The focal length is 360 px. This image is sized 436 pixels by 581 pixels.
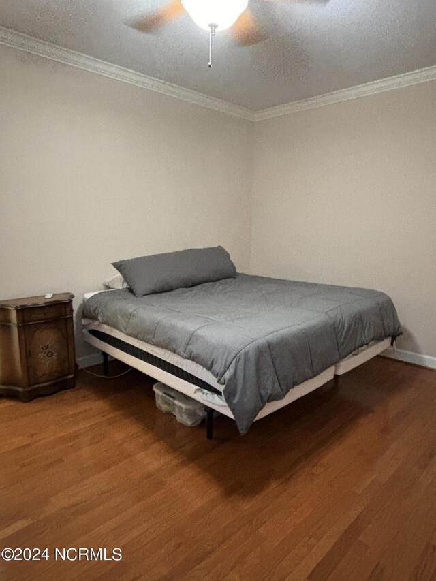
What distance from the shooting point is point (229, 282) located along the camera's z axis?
3439mm

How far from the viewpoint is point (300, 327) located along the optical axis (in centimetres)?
206

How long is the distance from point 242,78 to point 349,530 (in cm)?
331

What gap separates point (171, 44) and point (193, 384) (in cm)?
234

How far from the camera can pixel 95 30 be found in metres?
2.40

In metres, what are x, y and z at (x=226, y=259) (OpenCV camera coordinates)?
(0.09, -0.31, 3.63)

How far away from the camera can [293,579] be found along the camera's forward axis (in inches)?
51.6

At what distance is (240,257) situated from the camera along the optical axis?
14.4 feet

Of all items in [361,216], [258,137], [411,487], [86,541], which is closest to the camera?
[86,541]

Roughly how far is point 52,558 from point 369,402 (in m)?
2.12

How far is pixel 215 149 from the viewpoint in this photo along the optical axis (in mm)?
3926

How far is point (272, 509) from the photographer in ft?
5.36

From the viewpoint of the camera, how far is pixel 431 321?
10.4 feet

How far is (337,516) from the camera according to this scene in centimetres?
159

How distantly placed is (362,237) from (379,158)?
723mm

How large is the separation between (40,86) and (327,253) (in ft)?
9.56

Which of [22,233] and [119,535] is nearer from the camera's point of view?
[119,535]

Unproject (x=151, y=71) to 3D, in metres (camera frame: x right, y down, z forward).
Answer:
(-0.56, -1.85, 3.08)

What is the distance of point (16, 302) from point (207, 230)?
2.08 m

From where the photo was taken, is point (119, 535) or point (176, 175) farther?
point (176, 175)

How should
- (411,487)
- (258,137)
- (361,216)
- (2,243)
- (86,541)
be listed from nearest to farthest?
1. (86,541)
2. (411,487)
3. (2,243)
4. (361,216)
5. (258,137)

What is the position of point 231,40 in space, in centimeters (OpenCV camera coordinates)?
(10, -170, 247)

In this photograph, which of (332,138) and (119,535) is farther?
(332,138)
